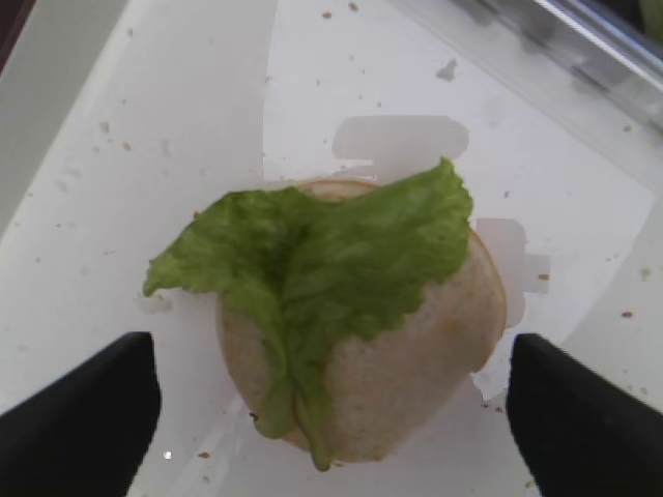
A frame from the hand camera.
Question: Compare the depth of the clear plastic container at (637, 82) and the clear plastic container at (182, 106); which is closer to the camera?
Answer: The clear plastic container at (637, 82).

